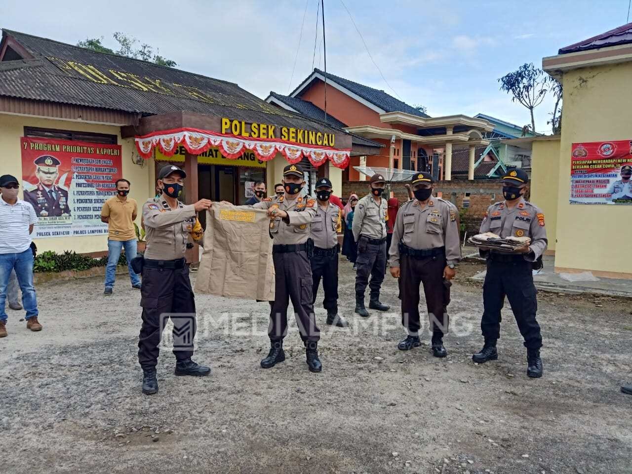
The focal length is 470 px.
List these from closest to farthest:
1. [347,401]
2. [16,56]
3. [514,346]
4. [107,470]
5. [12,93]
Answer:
[107,470]
[347,401]
[514,346]
[12,93]
[16,56]

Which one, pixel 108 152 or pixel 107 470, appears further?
pixel 108 152

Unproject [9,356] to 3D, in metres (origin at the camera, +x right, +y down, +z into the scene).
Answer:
(-3.06, 1.19, 4.73)

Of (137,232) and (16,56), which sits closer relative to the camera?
(137,232)

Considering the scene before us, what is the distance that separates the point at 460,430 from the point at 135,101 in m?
9.11

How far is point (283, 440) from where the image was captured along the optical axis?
318 centimetres

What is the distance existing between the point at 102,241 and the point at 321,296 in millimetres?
5213

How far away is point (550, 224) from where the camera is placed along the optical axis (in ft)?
37.1

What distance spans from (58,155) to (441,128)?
17.9 m

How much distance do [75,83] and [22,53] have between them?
2.62 meters

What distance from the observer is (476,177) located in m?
28.3

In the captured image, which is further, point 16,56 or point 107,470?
point 16,56

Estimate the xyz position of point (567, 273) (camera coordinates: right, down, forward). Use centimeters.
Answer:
(455, 67, 862)

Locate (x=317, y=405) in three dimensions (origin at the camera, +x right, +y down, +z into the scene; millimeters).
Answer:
(13, 1313, 3709)

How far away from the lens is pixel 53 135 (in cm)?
916

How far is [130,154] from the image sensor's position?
10281 mm

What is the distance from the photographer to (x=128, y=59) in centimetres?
1316

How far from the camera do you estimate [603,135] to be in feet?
26.8

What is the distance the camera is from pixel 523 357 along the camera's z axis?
15.9ft

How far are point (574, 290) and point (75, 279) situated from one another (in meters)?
8.77

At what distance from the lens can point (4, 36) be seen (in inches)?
447

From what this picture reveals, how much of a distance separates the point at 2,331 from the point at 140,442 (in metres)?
3.27

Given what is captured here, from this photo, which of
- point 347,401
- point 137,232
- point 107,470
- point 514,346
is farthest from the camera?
point 137,232
